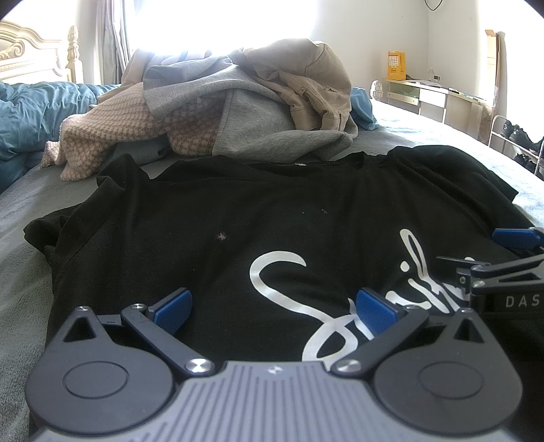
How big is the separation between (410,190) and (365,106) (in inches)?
15.14

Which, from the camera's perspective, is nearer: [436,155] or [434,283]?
[434,283]

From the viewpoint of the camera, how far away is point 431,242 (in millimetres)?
184

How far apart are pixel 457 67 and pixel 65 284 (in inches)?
107.12

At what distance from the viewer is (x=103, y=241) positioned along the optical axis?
0.509 feet

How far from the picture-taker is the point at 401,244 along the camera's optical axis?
0.600 ft

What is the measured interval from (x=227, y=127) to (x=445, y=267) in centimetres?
29.6

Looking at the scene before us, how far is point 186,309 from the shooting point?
12.7 centimetres

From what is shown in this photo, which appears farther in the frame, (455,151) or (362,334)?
(455,151)

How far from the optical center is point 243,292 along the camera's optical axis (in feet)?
0.473

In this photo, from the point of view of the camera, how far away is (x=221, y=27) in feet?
5.448

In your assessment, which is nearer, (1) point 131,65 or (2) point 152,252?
(2) point 152,252

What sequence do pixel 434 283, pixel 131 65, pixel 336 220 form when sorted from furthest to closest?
1. pixel 131 65
2. pixel 336 220
3. pixel 434 283

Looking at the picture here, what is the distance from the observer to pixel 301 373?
61mm

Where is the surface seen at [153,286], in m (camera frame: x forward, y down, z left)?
(0.146, 0.033, 0.080)

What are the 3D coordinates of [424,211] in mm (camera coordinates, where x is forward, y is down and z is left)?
(214, -22, -139)

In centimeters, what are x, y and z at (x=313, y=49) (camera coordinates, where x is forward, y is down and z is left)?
(34.4, -31.2, -6.0)

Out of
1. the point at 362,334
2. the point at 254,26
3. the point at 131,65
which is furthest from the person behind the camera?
the point at 254,26

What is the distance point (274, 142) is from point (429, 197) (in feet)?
0.652

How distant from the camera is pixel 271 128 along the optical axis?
1.096 feet

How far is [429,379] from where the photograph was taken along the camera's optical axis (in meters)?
0.051

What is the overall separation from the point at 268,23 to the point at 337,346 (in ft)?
8.132
